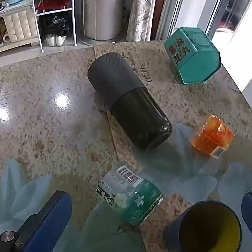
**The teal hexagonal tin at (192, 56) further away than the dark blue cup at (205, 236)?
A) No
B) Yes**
B) Yes

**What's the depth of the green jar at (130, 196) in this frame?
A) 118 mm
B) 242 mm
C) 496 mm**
B) 242 mm

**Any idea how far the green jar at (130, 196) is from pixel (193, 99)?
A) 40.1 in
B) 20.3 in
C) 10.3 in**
C) 10.3 in

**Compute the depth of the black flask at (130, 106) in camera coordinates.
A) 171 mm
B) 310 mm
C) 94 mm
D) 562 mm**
B) 310 mm

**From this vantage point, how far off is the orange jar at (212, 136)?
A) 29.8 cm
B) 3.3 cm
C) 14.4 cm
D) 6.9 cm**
A) 29.8 cm

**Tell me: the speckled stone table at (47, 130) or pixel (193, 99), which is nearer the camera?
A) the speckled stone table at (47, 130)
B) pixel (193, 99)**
A) the speckled stone table at (47, 130)

